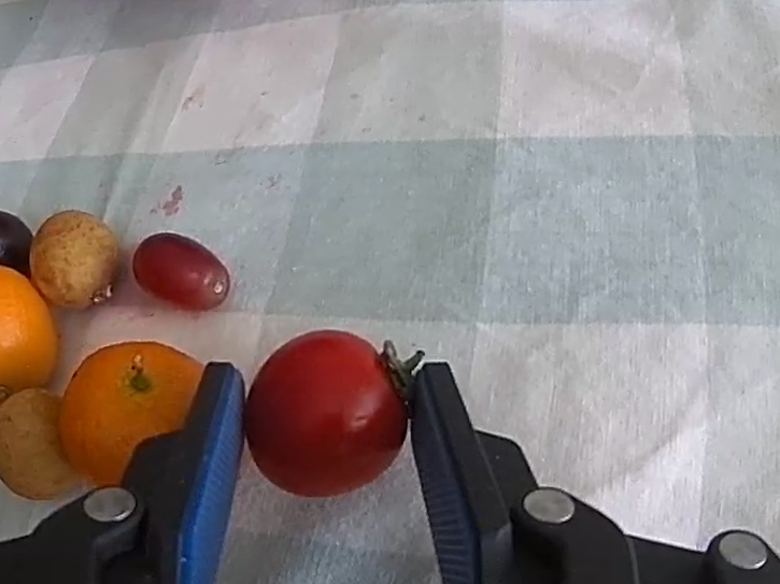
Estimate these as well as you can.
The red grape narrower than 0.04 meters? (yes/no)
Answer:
Yes
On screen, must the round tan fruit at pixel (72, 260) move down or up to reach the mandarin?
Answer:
Down
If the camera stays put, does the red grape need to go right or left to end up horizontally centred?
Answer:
Right
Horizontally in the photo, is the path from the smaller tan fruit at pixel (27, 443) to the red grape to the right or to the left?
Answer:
Right
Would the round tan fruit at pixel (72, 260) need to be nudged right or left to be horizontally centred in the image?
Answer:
Right
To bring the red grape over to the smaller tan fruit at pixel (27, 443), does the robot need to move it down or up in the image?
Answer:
Down
